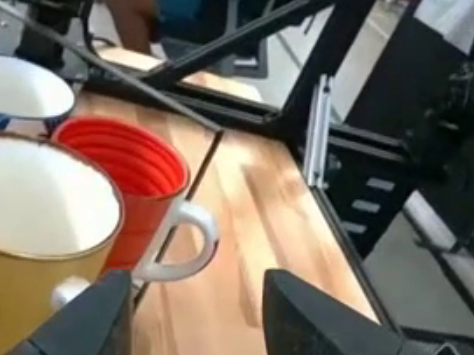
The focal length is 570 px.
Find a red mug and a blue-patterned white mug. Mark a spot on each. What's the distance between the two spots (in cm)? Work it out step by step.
Red mug: at (144, 165), depth ≈ 36.8 cm
Blue-patterned white mug: at (4, 95), depth ≈ 36.0 cm
Gap in the image plane ≈ 9.9 cm
Depth gap = 36.8 - 36.0 = 0.8 cm
Distance = sqrt(gap in the image plane^2 + depth gap^2) = sqrt(9.9^2 + 0.8^2) = 9.9 cm
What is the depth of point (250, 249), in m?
0.577
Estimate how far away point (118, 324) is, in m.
0.083
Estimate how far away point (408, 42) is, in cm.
278.5
